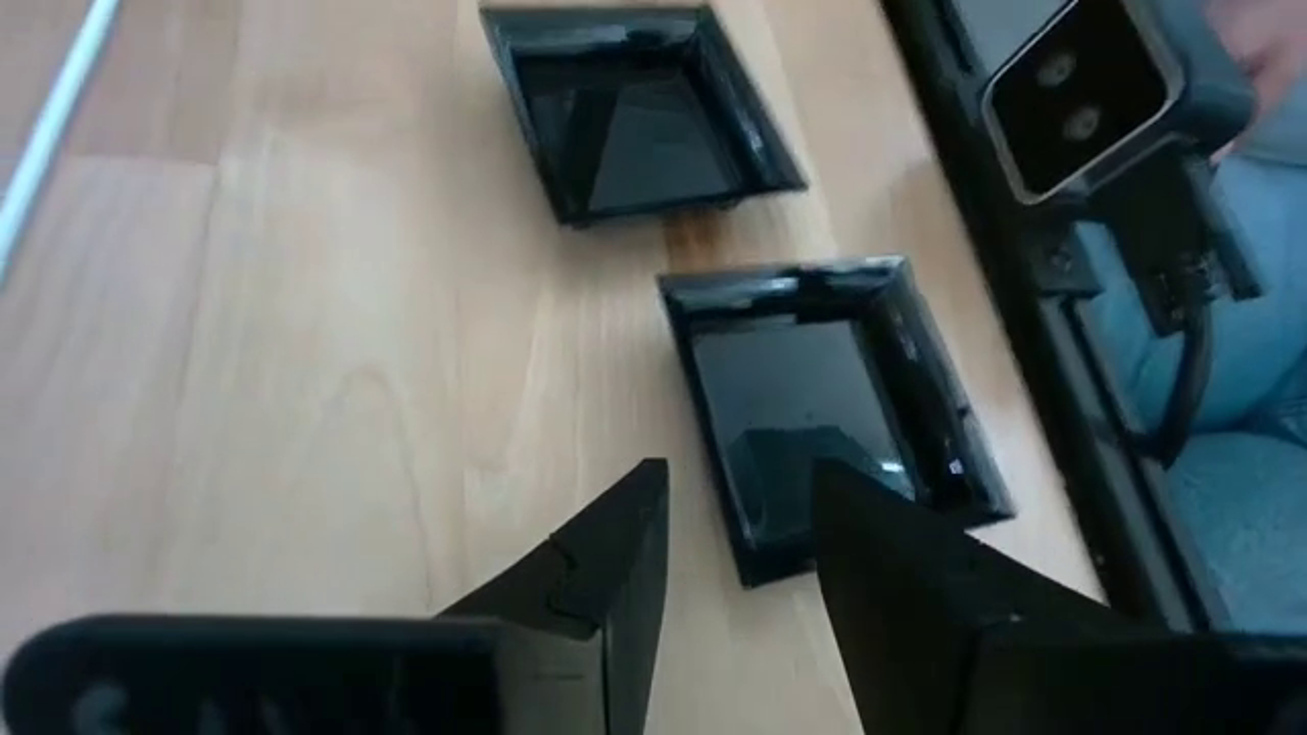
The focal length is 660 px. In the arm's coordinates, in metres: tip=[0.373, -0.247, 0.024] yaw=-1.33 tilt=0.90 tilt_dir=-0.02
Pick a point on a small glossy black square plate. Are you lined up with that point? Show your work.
Small glossy black square plate: at (650, 135)
Where the gripper would land, going straight down: (671, 530)
Gap right in the picture ~ -0.009 m
Gap up in the picture ~ 0.094 m
Picture right, in the arm's axes = (cos(yaw), sin(yaw)) = (cos(-1.33), sin(-1.33)) = (0.238, -0.971)
Picture up, in the arm's axes = (-sin(yaw), cos(yaw)) = (0.971, 0.238)
Move = gap right * picture right + gap up * picture up = -0.009 * (0.238, -0.971) + 0.094 * (0.971, 0.238) = (0.089, 0.031) m
Target = tip + move = (0.373, -0.247) + (0.089, 0.031) = (0.462, -0.216) m
Length of the move = sqrt(0.089**2 + 0.031**2) = 0.094 m
Lined up (within 0.02 m)? 0.094 >= 0.02, so no
